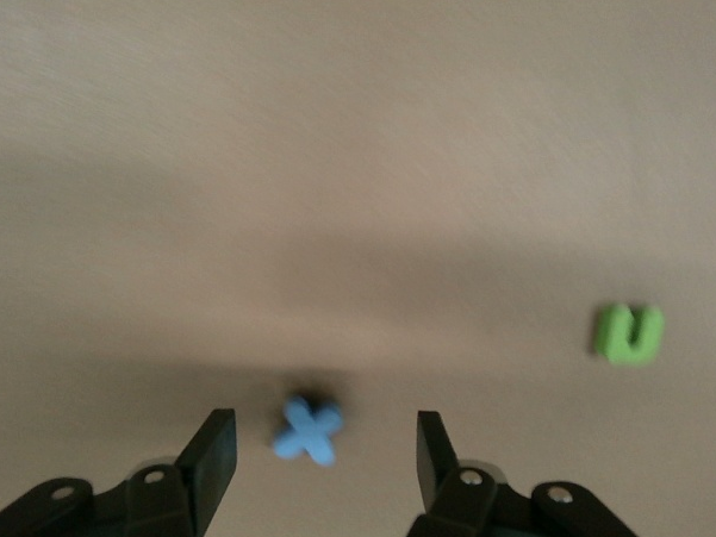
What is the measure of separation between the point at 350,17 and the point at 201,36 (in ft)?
0.169

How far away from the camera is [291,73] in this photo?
0.533ft

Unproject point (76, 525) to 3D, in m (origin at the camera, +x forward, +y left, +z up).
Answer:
(0.099, 0.062, -0.057)

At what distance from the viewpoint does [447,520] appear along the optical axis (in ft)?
0.295

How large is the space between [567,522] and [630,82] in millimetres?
163

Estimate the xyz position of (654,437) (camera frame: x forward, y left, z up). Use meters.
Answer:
(0.215, -0.139, -0.079)

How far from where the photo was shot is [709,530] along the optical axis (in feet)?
0.756

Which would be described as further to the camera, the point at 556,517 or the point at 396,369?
the point at 396,369

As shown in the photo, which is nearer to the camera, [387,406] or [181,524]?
[181,524]

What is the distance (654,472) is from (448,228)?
160 mm

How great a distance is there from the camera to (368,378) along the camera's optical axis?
18.9 cm

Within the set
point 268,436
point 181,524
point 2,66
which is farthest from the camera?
point 268,436

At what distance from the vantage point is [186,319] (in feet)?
0.573

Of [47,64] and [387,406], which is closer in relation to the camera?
[47,64]

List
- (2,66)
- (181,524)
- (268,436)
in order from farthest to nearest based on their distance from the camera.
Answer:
(268,436), (2,66), (181,524)

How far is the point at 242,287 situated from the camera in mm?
175

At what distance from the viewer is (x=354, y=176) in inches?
6.80

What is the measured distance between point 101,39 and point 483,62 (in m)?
0.133

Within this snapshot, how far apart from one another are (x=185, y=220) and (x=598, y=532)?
0.499 ft

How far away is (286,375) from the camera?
0.185 meters

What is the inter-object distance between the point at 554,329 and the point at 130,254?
6.78 inches

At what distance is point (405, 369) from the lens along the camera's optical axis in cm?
19.1

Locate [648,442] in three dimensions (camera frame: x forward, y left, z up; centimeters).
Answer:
(21.5, -13.6, -8.2)
